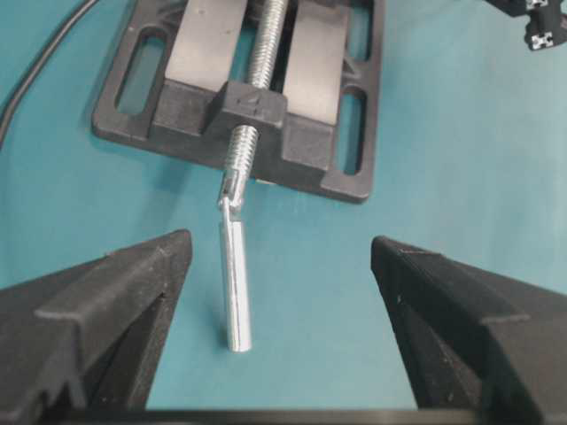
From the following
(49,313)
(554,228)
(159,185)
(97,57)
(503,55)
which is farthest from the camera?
(503,55)

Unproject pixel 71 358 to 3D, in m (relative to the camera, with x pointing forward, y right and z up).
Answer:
(0.088, -0.032, -0.023)

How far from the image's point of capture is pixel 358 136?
0.350m

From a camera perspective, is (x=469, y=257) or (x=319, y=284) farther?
(x=469, y=257)

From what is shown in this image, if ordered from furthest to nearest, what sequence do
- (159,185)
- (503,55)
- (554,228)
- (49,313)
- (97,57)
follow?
(503,55) > (554,228) > (97,57) > (159,185) > (49,313)

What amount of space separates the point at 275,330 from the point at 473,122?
0.205 m

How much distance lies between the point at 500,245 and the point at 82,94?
0.257 m

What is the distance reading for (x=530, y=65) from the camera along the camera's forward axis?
16.60 inches

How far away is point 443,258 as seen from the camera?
13.5 cm

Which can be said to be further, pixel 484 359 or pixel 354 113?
pixel 354 113

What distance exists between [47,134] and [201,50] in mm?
94

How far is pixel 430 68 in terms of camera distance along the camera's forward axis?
0.394 m

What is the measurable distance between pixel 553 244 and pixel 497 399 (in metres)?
0.290

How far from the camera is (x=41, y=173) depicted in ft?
0.922

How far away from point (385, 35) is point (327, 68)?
9.0 centimetres

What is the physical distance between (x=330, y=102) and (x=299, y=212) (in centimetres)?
6.6

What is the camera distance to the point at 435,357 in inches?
5.17

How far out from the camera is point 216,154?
0.299 m

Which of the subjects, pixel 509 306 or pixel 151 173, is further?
pixel 151 173

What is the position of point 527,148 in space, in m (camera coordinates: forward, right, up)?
(0.381, 0.171, 0.042)

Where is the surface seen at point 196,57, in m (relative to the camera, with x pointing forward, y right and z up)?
(0.311, -0.043, 0.085)

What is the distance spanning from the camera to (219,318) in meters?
0.274

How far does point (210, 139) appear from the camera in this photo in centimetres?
29.0
